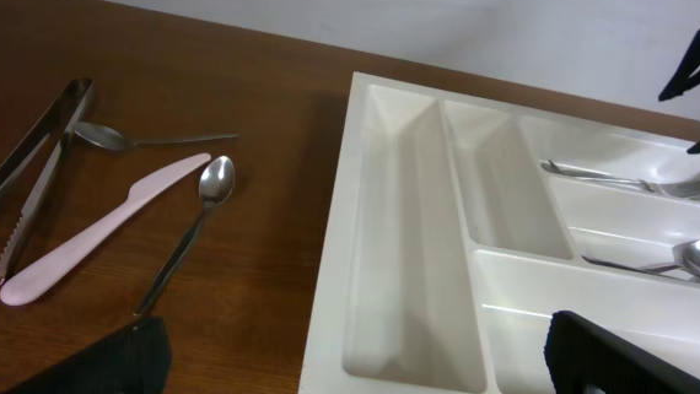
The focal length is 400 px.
How far into the scene is the surface at <264, 176>, counting from the camera, in cm? Leave out the unit. 35
I want to know how far the surface at <49, 23> is from the camera. (in cm) Leave out the unit. 49
Quick one: depth of the surface at <635, 64>, in cm? Leave out the unit. 57
Answer this for the image: the surface at <459, 47> closer to the camera than the surface at <287, 260>? No.
